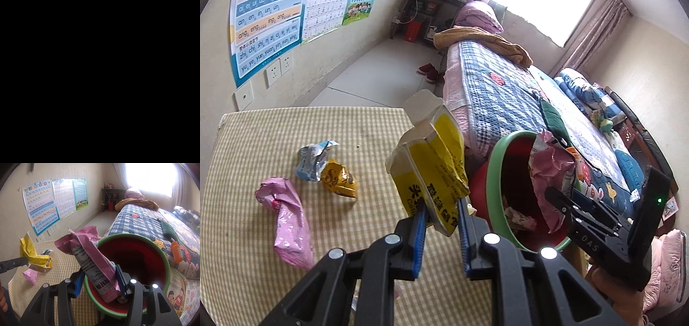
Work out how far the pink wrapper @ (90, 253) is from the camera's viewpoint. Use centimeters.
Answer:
9.3
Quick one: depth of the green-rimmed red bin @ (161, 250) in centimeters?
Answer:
17.7
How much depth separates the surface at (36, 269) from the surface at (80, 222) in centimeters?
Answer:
124.5
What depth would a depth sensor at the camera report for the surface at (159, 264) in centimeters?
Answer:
18.7
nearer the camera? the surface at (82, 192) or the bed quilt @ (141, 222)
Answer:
bed quilt @ (141, 222)
